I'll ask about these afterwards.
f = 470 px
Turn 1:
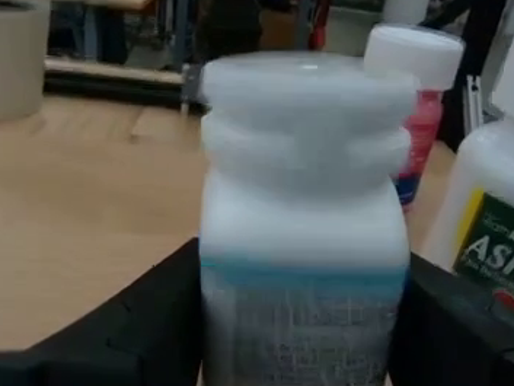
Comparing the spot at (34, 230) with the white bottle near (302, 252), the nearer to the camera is the white bottle near (302, 252).
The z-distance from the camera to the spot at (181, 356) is seventy-seven millimetres.
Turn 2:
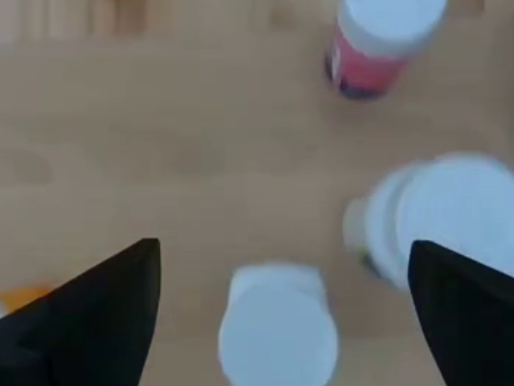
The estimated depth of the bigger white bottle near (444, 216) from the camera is one hundred forty-six millimetres.
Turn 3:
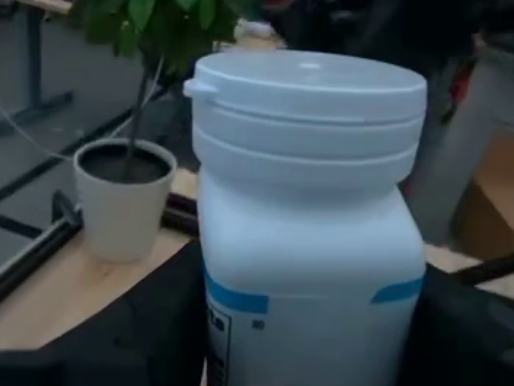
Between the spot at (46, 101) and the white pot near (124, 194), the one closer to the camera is the white pot near (124, 194).
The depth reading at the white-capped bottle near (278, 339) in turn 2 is one hundred fifty-four millimetres.
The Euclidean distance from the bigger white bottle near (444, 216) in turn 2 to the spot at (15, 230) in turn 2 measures two hundred eleven millimetres.
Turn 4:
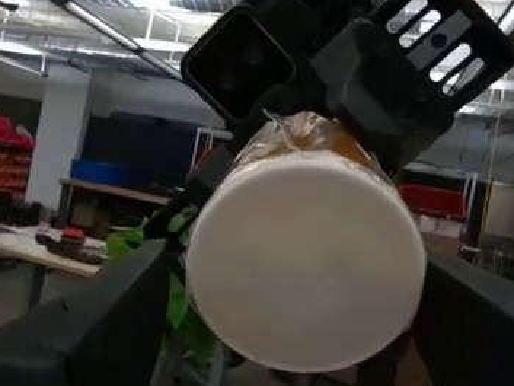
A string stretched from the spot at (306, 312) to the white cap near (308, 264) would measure eleven millimetres.
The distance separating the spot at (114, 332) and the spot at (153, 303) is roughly twenty millimetres.
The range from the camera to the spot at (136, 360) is eighty-three millimetres.
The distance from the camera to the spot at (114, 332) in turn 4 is seventy-one millimetres.
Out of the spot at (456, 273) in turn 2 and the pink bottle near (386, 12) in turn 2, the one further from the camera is the pink bottle near (386, 12) in turn 2.
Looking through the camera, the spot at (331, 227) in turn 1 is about seventy-five millimetres away.
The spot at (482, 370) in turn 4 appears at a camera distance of seventy-eight millimetres.
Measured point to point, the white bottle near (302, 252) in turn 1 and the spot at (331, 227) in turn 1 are six millimetres apart.
